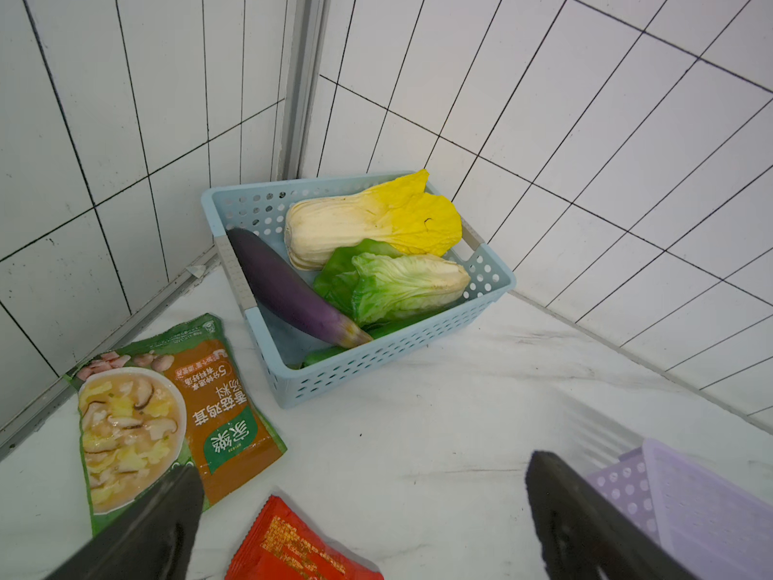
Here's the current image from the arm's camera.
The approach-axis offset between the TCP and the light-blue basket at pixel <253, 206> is 29.3 centimeters.
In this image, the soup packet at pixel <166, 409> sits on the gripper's left.
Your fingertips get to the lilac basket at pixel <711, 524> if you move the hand 34.2 centimeters right, 23.2 centimeters down and 11.5 centimeters forward.
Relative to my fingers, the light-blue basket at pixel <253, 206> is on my left.
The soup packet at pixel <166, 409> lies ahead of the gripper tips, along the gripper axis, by 12.5 centimeters.
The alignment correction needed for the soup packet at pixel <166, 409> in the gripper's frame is 13.9 centimeters left and 10.4 centimeters down.
